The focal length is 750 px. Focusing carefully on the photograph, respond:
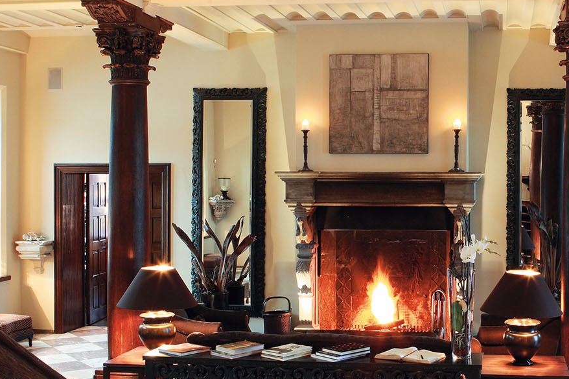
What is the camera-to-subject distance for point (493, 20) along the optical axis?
8254 millimetres

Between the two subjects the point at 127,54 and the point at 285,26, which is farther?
the point at 285,26

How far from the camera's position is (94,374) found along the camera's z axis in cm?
719

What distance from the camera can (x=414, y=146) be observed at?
831cm

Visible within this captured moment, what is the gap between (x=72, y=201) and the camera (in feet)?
33.0

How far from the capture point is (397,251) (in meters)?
8.33

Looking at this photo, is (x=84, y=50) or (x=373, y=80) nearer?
(x=373, y=80)

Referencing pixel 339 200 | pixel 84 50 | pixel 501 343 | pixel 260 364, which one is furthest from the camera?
pixel 84 50

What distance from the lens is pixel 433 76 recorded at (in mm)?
8252

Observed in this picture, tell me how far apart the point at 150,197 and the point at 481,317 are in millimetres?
3927

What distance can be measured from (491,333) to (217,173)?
4293 millimetres

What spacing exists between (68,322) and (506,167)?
5.79 m

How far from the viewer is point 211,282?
352 inches

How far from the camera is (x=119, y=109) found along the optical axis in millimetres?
7143

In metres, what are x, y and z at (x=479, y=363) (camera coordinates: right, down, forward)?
(1.33, 1.19, 5.02)

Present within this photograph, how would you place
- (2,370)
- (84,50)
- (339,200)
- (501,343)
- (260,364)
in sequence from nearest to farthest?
1. (2,370)
2. (260,364)
3. (501,343)
4. (339,200)
5. (84,50)

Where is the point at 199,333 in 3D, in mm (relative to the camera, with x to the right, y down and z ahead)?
(-647, 1150, 6244)

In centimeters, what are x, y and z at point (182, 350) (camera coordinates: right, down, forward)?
(-73, 119, 582)

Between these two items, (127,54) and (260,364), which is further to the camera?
(127,54)

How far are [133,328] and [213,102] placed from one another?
3444 millimetres

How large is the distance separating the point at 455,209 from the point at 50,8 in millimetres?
4511

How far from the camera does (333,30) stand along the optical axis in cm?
852

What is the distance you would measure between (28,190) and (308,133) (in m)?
3.79
